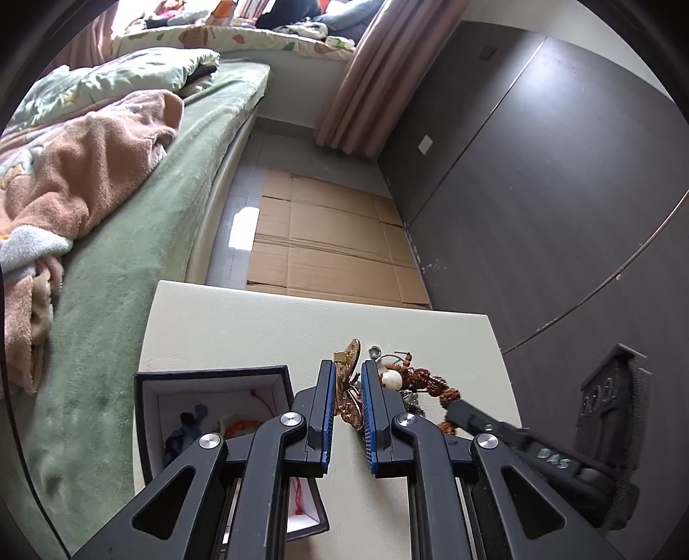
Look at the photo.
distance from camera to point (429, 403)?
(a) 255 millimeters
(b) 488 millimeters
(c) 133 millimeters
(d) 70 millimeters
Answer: (a) 255 millimeters
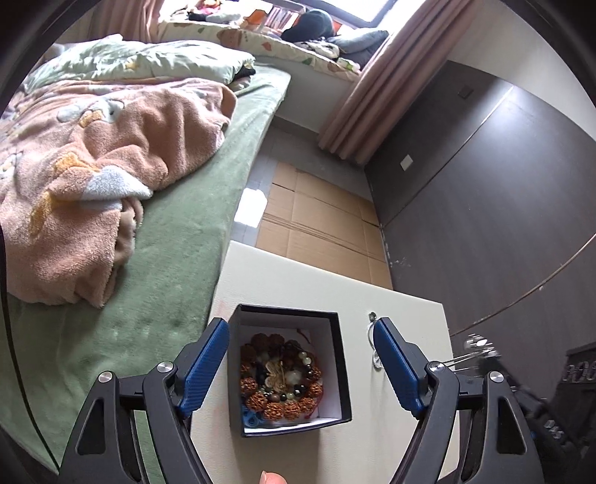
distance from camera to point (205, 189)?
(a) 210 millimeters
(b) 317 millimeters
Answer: (b) 317 millimeters
